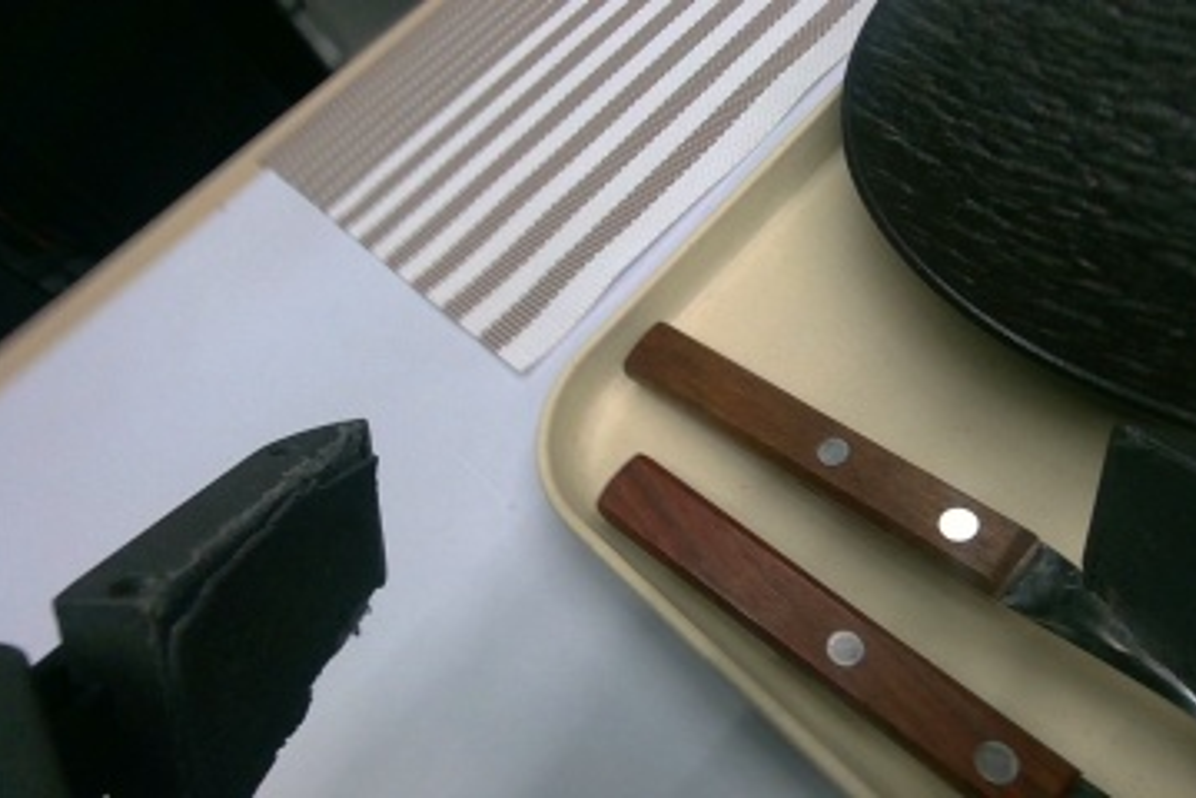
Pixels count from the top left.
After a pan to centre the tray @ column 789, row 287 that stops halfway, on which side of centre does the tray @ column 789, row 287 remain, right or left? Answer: right
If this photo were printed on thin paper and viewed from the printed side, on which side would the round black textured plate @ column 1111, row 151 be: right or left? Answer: right
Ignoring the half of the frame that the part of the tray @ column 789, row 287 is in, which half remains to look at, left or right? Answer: left
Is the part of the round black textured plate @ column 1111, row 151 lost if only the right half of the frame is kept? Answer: no
